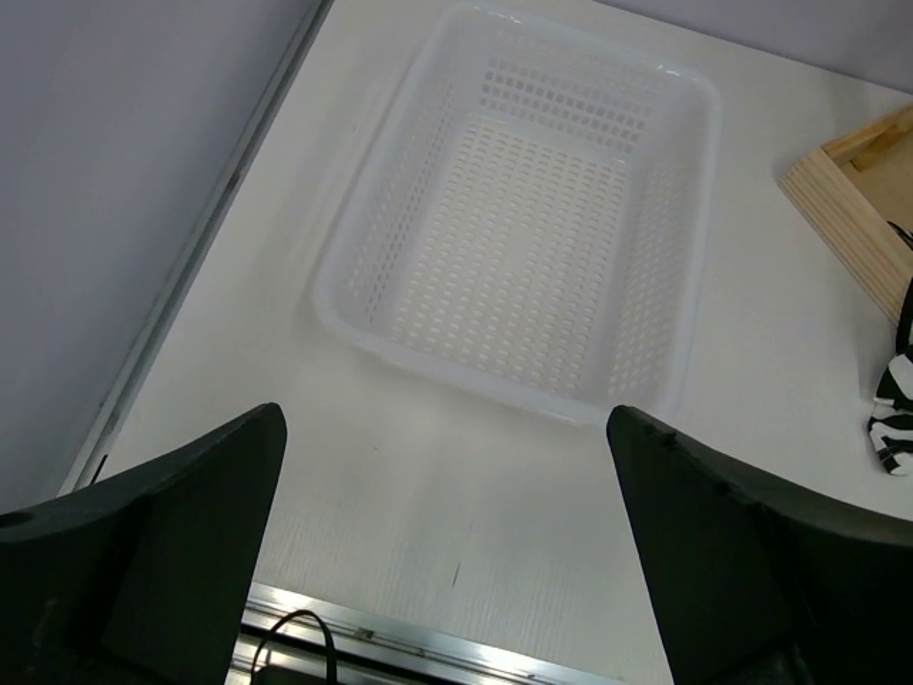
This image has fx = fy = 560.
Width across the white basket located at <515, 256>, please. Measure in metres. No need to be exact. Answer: 0.26 metres
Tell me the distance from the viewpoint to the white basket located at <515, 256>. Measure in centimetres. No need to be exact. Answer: 52 centimetres
